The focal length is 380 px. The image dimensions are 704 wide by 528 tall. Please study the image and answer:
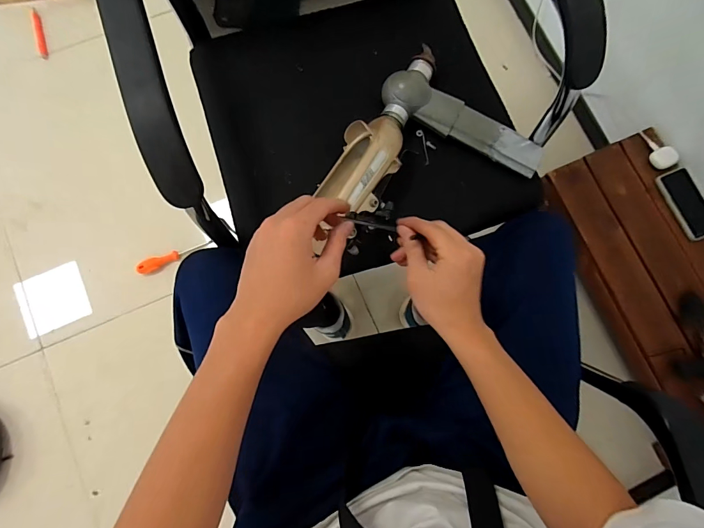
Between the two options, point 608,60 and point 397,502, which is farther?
point 608,60

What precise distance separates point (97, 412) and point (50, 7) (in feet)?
3.913

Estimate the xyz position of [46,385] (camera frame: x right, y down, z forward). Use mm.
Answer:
(-766, 301, 967)

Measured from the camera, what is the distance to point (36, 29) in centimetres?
110.0

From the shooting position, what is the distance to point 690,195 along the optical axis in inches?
34.04

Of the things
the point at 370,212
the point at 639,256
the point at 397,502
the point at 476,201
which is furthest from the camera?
the point at 639,256

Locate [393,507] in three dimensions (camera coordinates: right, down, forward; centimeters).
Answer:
(4.2, 25.2, 40.4)

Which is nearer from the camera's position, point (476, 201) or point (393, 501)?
point (393, 501)

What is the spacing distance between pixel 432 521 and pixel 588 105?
114.8cm

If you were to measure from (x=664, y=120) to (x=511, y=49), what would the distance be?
49.2 cm

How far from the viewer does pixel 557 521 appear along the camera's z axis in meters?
0.327

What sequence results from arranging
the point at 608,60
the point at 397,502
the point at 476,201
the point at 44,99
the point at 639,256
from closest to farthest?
the point at 397,502 < the point at 476,201 < the point at 639,256 < the point at 608,60 < the point at 44,99

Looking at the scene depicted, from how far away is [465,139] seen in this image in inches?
22.39

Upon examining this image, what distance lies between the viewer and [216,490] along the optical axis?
1.004ft

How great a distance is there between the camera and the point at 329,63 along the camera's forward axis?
0.618m

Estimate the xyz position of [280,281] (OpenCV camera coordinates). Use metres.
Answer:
(-0.059, 0.013, 0.310)

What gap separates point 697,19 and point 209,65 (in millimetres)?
924

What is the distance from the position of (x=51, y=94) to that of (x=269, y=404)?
1.199 meters

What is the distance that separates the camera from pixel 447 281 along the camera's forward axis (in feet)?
1.199

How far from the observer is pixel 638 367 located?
34.37 inches

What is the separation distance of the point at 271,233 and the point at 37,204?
1116 mm

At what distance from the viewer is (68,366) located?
3.253 feet

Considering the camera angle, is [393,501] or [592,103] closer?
[393,501]
